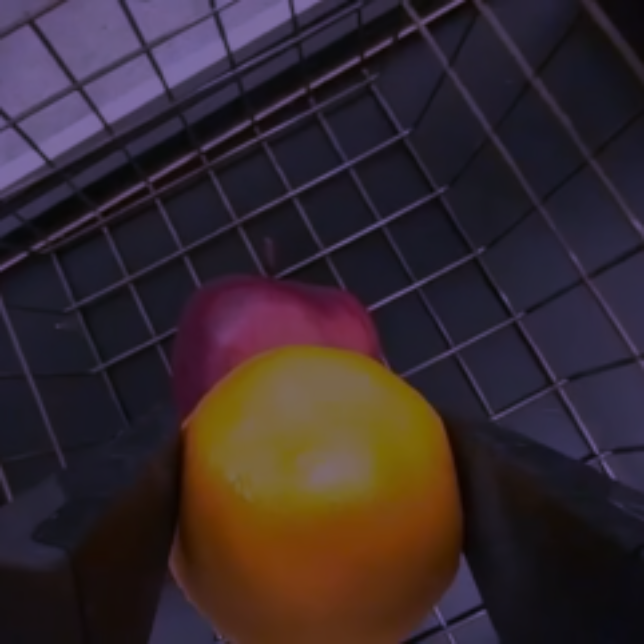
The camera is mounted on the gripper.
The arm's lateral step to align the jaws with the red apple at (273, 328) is 0.7cm left.
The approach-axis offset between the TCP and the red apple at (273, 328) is 5.6cm.
